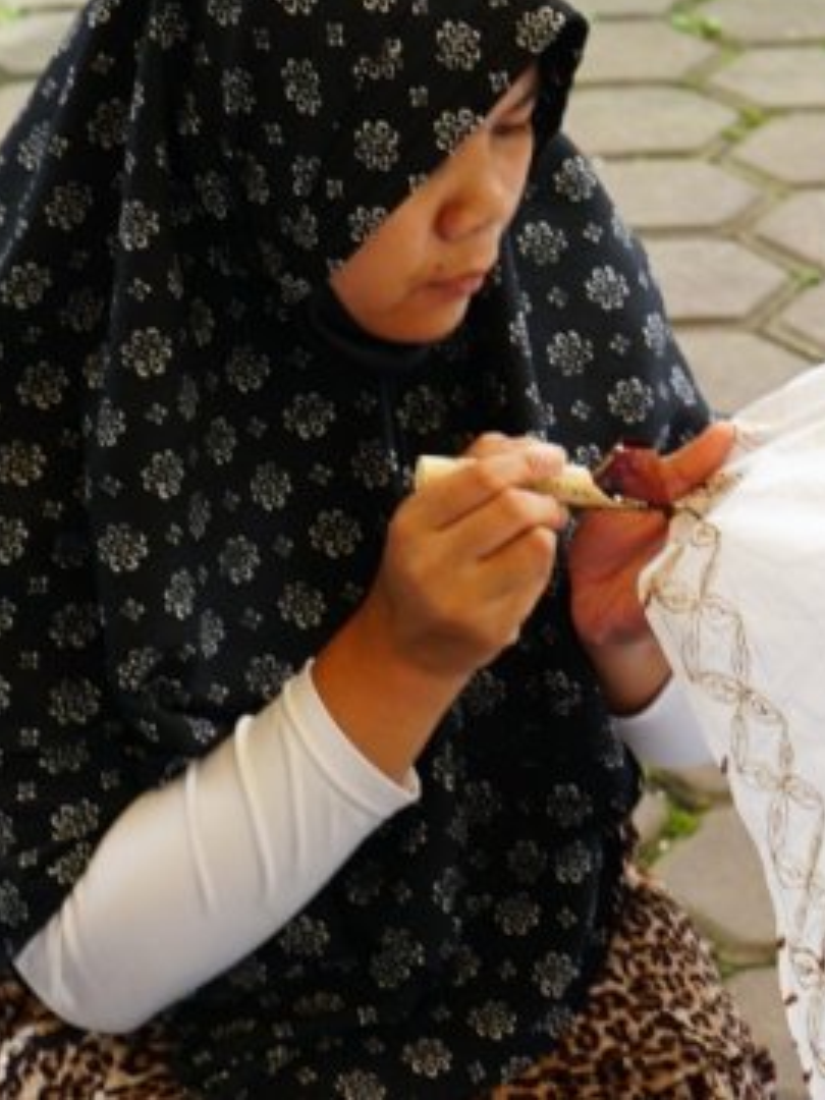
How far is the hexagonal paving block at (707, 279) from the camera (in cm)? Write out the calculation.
Endpoints: (657, 282), (785, 274)
Physical size ≈ 19.9 cm
Size in pixels = √((785 − 657)² + (282 − 274)²) = 128 px
Focal length ≈ 2810 px
Depth = focal length × physical size / size in pixels = 2810 × 19.9 / 128 = 436.9 cm
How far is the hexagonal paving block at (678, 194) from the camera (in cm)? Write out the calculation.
Endpoints: (612, 195), (755, 191)
Physical size ≈ 23.6 cm
Size in pixels = √((755 − 612)² + (195 − 191)²) = 143 px
Depth = focal length × physical size / size in pixels = 2810 × 23.6 / 143 = 463.7 cm
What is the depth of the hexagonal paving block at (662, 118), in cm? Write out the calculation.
Endpoints: (569, 123), (736, 118)
Physical size ≈ 29.2 cm
Size in pixels = √((736 − 569)² + (123 − 118)²) = 167 px
Depth = focal length × physical size / size in pixels = 2810 × 29.2 / 167 = 491.3 cm
